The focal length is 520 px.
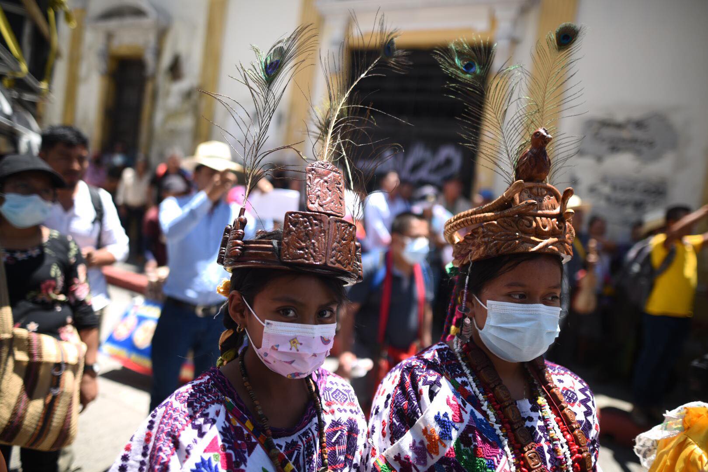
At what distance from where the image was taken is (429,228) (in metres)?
6.40

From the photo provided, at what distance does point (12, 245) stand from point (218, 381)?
155cm

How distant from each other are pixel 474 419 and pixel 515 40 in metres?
8.05

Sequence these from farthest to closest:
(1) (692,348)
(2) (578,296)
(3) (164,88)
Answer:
(3) (164,88) > (1) (692,348) > (2) (578,296)

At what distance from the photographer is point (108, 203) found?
349 centimetres

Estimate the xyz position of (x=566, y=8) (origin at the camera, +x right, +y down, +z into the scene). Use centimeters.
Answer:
(323, -347, 798)

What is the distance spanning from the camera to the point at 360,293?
147 inches

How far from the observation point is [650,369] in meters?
4.91

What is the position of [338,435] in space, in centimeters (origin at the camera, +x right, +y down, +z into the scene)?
(-5, 62, 162)

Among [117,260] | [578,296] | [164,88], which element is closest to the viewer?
[117,260]

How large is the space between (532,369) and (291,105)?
31.1ft

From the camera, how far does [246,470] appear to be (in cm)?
139

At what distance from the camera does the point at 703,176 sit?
7.21 meters

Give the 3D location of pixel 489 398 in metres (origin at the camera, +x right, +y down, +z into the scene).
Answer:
(0.44, 0.53, 1.72)

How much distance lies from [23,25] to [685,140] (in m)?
7.91

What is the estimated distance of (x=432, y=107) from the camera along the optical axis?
966cm

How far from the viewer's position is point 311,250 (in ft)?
4.99

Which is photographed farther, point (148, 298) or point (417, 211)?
point (417, 211)

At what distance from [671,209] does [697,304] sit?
248 centimetres

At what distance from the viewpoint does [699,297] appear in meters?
6.90

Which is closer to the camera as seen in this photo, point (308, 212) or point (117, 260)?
point (308, 212)

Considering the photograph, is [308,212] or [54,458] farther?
[54,458]

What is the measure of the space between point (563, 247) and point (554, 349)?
298cm
